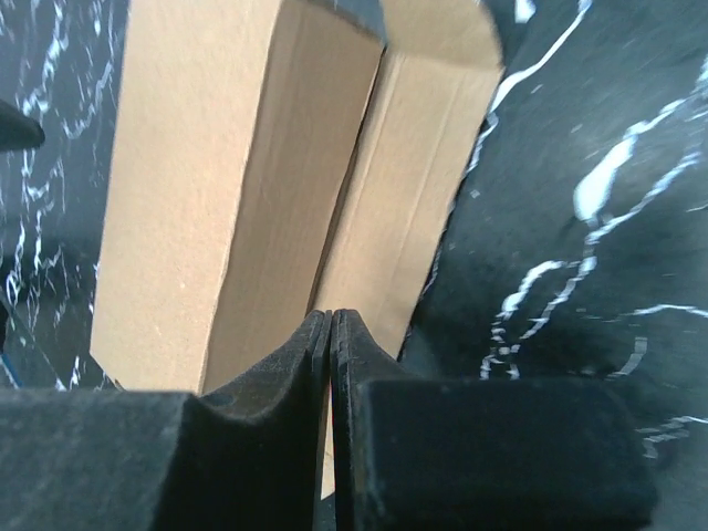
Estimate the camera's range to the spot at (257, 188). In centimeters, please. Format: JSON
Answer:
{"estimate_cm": 14.6}
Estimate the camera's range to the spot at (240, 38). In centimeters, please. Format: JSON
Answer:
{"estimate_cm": 13.6}
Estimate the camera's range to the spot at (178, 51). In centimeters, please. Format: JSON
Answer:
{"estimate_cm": 15.7}
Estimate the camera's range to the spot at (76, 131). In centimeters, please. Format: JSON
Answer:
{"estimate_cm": 31.3}
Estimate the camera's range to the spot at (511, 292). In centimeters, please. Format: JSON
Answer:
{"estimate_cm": 15.3}
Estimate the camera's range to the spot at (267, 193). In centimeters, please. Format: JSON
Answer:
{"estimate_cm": 14.9}
